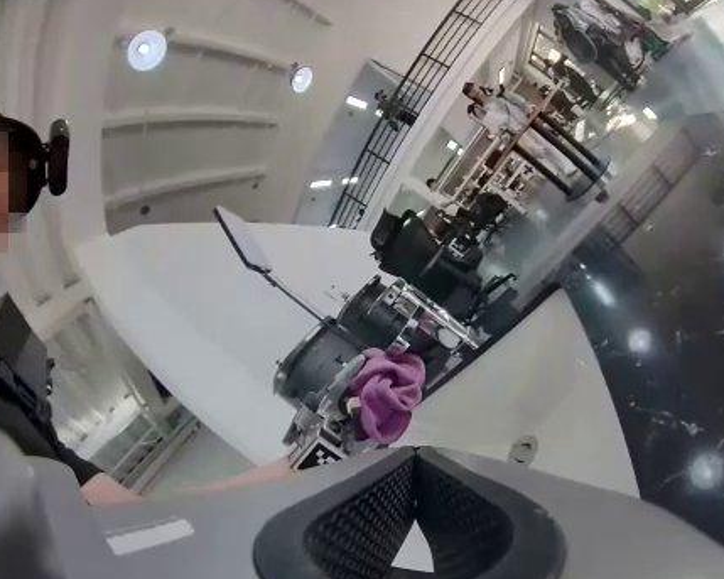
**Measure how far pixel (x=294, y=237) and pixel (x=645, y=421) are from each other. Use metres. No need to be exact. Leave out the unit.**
3.7

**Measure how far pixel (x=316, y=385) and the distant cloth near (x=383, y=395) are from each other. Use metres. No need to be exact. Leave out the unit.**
1.2

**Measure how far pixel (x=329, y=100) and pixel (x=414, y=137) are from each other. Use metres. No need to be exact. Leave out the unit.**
1.9

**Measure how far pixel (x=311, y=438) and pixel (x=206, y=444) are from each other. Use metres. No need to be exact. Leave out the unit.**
3.8

